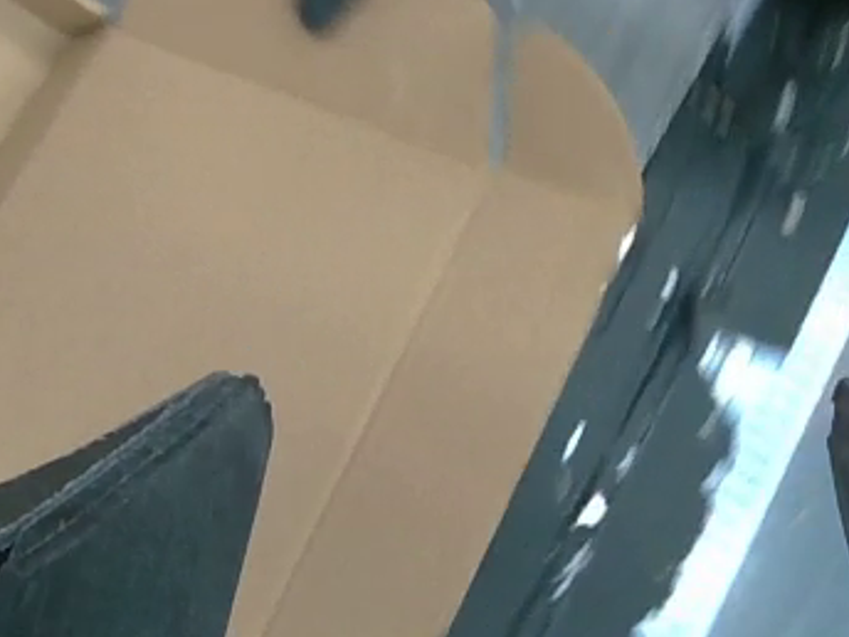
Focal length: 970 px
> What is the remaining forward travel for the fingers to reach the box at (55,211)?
18.3 cm.
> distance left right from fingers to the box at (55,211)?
That's 19.8 cm left.
